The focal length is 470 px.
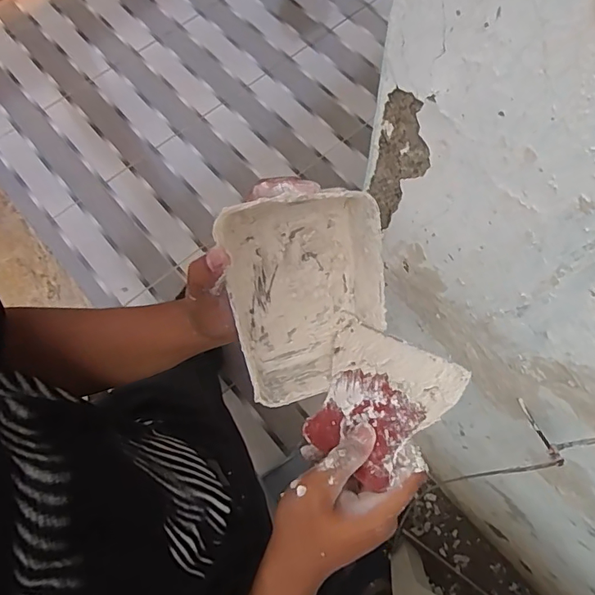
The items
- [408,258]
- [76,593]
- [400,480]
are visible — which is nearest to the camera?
[76,593]

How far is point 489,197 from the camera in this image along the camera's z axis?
1.043ft

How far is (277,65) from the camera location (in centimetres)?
186.9

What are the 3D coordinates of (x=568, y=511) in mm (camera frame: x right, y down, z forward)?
(353, 278, 592)

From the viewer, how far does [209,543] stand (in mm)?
375

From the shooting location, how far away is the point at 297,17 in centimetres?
204.6

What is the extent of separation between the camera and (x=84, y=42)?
199.5 cm

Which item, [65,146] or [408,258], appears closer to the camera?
[408,258]

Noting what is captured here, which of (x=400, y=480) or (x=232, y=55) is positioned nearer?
(x=400, y=480)

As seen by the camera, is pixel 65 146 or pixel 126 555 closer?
pixel 126 555

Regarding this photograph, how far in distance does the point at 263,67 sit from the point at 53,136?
842 millimetres

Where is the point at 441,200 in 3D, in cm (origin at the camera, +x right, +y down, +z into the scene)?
(11.4, -7.7, 36.4)

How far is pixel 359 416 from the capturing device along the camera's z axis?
14.19 inches

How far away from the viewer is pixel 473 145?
11.68 inches

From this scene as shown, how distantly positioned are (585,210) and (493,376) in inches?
11.27

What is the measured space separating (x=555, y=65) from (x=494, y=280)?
19.3 cm

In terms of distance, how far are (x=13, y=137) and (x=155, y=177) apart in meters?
0.60

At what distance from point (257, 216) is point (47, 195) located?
163.5cm

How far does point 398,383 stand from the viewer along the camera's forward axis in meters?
0.35

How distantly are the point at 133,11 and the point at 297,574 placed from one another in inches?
92.42

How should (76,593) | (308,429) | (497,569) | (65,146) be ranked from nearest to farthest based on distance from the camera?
(76,593) → (308,429) → (497,569) → (65,146)

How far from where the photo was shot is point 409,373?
13.60 inches

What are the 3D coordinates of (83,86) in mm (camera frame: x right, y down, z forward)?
(-837, -830, 1886)
